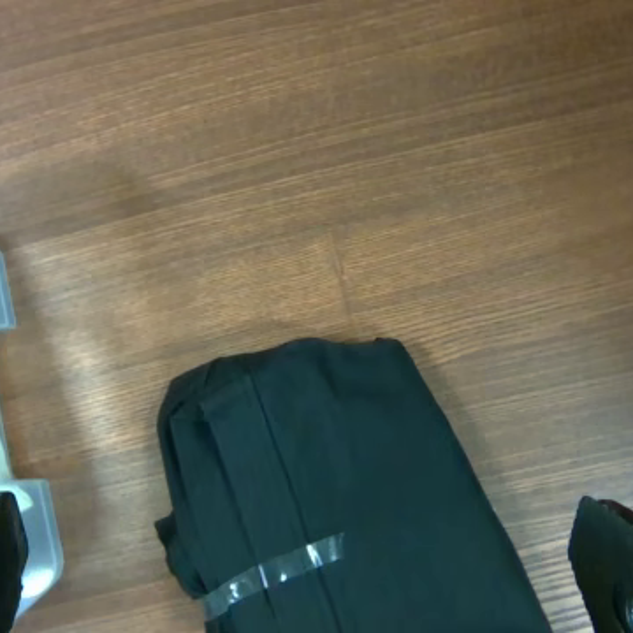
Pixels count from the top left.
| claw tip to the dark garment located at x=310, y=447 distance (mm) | 222 |
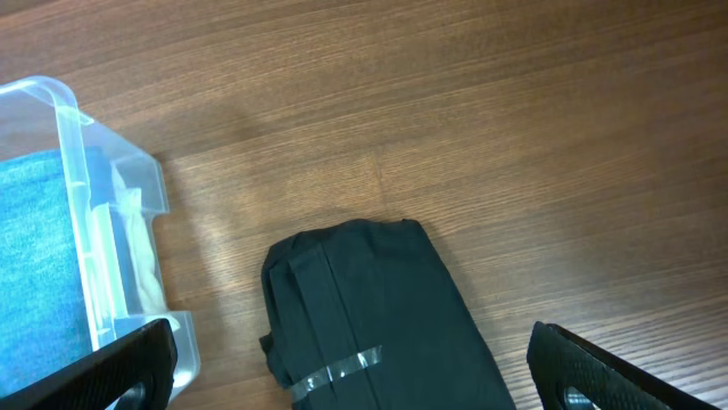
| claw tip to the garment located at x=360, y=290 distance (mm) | 222 |
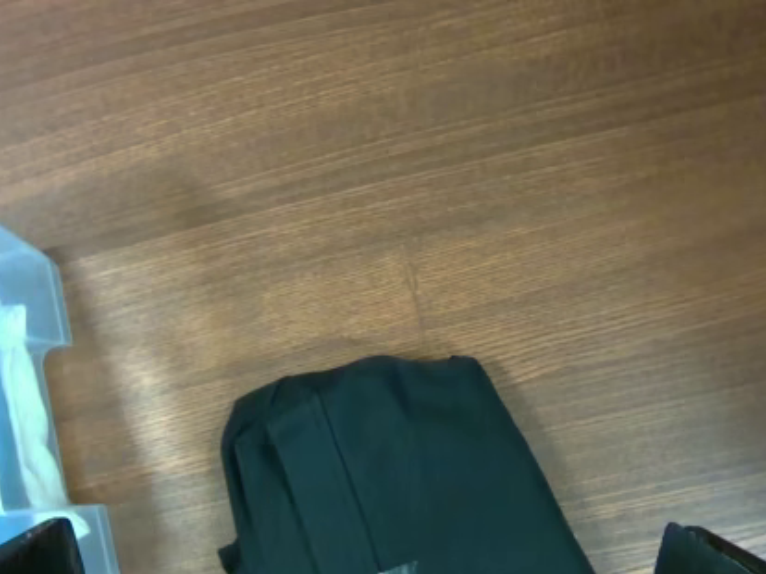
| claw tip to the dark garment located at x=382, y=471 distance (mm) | 222 |
